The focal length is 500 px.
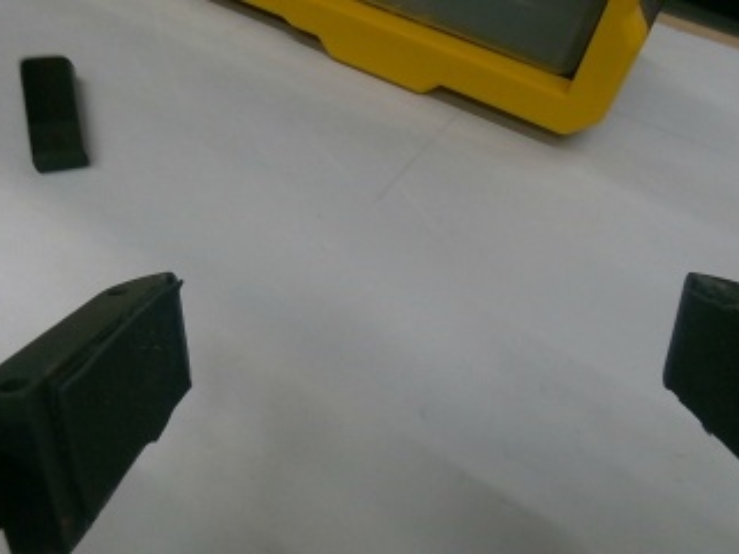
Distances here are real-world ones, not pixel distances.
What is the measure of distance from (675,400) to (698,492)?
2.6cm

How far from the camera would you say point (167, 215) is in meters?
0.16

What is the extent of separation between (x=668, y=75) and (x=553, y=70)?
12.8cm

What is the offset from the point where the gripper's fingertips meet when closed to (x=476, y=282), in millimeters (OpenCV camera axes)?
(22, -7, 47)

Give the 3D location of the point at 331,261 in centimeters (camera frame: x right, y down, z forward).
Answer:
(-1.2, -0.5, 15.8)

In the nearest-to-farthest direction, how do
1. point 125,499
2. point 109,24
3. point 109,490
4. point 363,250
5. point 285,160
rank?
point 109,490
point 125,499
point 363,250
point 285,160
point 109,24

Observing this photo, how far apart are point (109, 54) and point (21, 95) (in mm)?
44

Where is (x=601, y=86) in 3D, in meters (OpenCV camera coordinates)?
(0.088, -0.072, 0.187)

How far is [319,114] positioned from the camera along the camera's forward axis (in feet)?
0.69

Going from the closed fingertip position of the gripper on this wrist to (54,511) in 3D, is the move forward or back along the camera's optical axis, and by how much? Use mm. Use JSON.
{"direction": "back", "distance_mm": 57}

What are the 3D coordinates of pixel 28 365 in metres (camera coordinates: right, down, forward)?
(-0.039, 0.010, 0.058)

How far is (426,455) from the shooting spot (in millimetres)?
120

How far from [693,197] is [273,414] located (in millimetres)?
191

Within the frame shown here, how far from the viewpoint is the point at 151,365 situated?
0.245 feet

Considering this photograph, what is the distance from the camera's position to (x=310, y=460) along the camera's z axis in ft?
0.38

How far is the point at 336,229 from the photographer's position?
167mm

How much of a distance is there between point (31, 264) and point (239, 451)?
0.276 feet

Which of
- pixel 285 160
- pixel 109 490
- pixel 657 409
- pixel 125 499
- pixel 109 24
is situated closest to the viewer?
pixel 109 490

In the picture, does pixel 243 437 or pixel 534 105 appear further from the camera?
pixel 534 105

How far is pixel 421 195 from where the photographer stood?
18.5cm

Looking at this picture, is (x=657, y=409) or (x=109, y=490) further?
(x=657, y=409)

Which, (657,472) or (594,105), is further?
(594,105)

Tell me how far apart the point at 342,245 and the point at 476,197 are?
5.8 cm

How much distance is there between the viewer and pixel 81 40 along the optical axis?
0.747 feet

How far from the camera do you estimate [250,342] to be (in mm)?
135

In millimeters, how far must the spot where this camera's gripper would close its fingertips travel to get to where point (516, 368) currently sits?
44

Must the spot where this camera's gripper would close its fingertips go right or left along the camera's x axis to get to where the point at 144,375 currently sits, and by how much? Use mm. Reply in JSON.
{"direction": "left", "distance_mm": 45}
